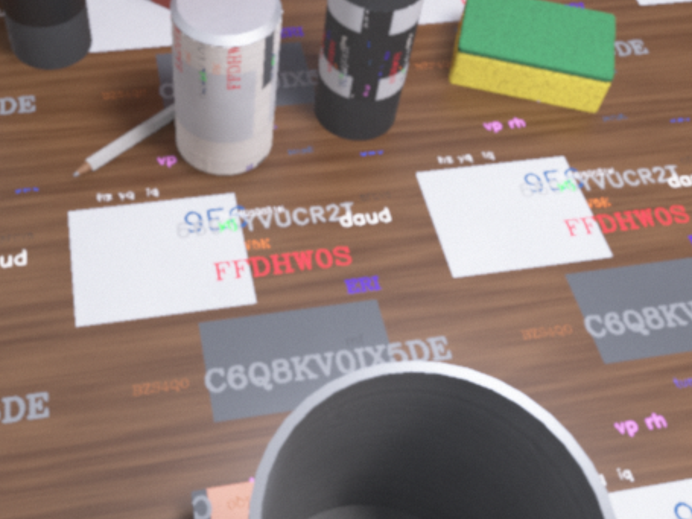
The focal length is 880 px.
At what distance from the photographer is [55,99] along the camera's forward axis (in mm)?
616

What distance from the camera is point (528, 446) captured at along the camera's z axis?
0.252 m

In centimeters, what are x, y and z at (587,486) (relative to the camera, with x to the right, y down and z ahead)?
(6.1, 5.8, 23.3)

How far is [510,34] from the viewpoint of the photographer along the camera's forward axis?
0.655m

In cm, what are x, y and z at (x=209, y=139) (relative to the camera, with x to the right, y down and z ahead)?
(-8.8, -7.8, 56.2)

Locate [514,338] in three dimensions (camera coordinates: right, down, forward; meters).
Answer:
(0.102, 0.048, 0.550)

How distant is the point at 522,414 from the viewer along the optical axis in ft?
0.801

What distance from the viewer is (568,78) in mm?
647

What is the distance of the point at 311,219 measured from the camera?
1.911ft

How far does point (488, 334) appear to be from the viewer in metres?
0.549

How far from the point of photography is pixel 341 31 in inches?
21.86

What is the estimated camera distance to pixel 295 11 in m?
0.699
